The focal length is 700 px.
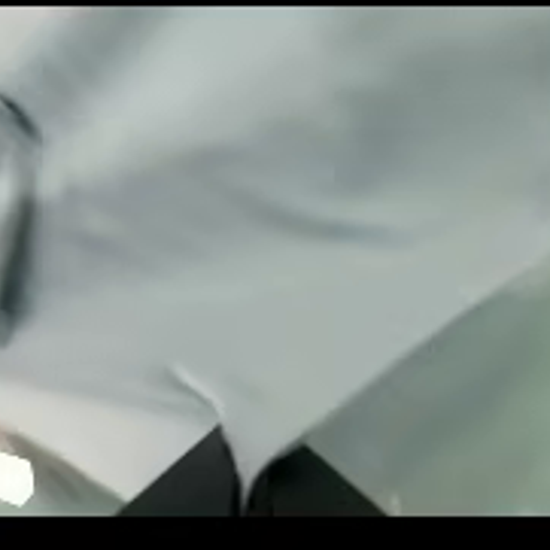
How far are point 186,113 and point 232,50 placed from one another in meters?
0.038

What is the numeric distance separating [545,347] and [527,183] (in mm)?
64

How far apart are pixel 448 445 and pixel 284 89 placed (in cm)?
17.3

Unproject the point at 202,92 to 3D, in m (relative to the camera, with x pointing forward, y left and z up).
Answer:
(0.339, 0.035, 0.088)

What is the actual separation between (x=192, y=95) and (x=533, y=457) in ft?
0.736

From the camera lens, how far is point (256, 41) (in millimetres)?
320

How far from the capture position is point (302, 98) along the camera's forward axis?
0.311m

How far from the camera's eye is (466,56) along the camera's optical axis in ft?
0.894

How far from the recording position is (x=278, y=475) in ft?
0.495

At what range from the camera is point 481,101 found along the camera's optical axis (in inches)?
10.81

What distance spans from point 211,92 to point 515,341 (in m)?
0.179

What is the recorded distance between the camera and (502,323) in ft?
0.935

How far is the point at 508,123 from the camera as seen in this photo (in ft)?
0.889

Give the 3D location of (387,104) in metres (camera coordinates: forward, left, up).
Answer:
(0.292, -0.046, 0.070)

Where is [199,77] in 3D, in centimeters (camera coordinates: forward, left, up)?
(34.0, 3.7, 9.6)

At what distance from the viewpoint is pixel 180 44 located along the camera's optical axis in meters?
0.346

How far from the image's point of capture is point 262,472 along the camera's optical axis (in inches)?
6.61

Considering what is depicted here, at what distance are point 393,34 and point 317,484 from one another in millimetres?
200
